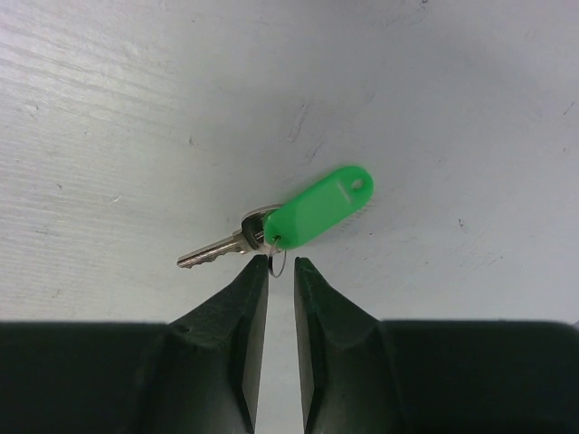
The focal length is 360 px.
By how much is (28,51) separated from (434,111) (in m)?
0.125

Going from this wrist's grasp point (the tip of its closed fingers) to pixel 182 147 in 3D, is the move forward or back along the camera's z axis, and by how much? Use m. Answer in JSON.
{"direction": "back", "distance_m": 0.031}

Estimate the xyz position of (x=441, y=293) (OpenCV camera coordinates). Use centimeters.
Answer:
(9.2, 4.7, 21.4)

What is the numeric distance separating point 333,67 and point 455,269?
142mm

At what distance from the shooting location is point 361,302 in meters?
0.204

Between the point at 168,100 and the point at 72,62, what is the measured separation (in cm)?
2.6

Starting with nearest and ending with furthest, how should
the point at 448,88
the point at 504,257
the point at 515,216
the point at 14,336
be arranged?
the point at 14,336, the point at 448,88, the point at 515,216, the point at 504,257

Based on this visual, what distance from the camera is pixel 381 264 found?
18.3 centimetres

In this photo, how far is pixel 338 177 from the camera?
137 millimetres

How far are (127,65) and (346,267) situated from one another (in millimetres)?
129

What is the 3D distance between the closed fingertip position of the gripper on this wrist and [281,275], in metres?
0.027

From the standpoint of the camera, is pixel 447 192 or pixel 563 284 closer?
pixel 447 192

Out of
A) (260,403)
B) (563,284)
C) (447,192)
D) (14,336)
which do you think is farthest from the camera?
(260,403)

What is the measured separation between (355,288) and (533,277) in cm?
12.1

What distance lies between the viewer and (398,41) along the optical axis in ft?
0.352

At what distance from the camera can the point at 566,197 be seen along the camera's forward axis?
0.568ft

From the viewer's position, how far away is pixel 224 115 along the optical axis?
114mm

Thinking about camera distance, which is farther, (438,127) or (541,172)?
(541,172)

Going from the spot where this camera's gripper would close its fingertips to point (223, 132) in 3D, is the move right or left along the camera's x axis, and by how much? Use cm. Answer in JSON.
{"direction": "left", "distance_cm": 1.8}

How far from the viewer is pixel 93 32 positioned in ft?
0.301

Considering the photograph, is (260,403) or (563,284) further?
(260,403)

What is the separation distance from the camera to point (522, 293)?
0.233 meters

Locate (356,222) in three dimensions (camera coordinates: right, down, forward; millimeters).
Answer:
(31, 3, 158)

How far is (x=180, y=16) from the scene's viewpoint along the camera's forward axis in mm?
93

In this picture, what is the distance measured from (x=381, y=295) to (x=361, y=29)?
0.474 ft

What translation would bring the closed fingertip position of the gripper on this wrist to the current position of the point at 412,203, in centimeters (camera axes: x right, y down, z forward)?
(5.8, -2.4, 0.7)

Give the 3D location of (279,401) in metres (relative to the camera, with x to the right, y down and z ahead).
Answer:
(-0.007, 0.149, 0.283)
